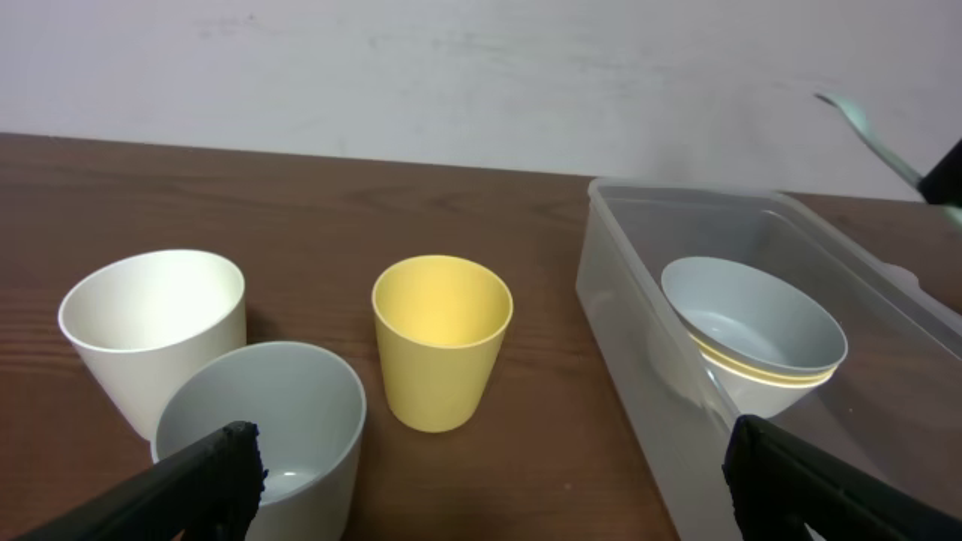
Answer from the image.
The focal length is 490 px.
Prompt: In image coordinates, must the white cup at pixel (152,317) move up or down to reach the container at pixel (880,418)?
Response: Down

Prompt: Please indicate whether the yellow cup at pixel (442,301) is to the right or left of the gripper jaws in the image.
Response: Left

Prompt: To place the white cup at pixel (152,317) at the yellow cup at pixel (442,301), which direction across the image would it travel, left or right?
Response: Right

Prompt: In the wrist camera image, which vertical direction is the container at pixel (880,418) from the yellow cup at pixel (442,301)? Reply with down or up.
Response: Down

Prompt: In the photo, is the container at pixel (880,418) right or left of the yellow cup at pixel (442,301)?
Response: Right

